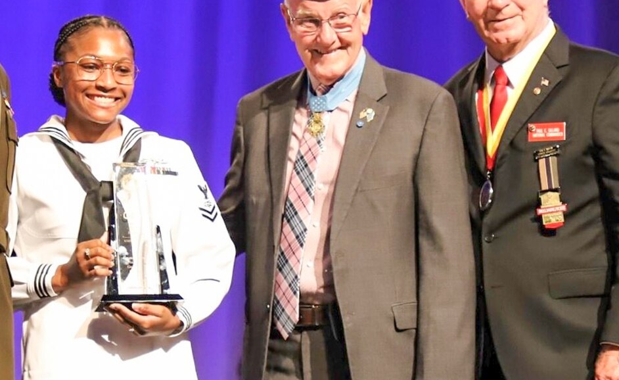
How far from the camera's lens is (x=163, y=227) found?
514cm

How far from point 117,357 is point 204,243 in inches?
19.0

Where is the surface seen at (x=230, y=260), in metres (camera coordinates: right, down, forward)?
(-0.20, 0.18, 5.52)

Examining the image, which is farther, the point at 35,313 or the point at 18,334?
the point at 18,334

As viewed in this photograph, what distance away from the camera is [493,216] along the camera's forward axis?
17.7 ft

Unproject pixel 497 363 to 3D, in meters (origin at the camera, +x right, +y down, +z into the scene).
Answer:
(0.46, 0.42, 5.42)

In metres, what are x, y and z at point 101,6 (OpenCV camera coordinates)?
(-0.84, -0.74, 8.91)

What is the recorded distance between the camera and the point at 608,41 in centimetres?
880

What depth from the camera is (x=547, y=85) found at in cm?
546

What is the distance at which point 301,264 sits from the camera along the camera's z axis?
532 cm

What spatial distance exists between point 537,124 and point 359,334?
0.72 meters

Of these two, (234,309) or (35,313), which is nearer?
(35,313)

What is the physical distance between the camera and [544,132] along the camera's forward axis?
211 inches

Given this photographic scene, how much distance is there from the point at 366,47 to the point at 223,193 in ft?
10.3

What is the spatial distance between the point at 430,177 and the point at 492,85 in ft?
1.98

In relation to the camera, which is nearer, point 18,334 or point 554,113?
point 554,113

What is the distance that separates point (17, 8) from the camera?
884 cm

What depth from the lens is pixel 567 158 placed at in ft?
17.4

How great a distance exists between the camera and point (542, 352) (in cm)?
524

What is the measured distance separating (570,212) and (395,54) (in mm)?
3688

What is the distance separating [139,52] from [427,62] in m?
1.16
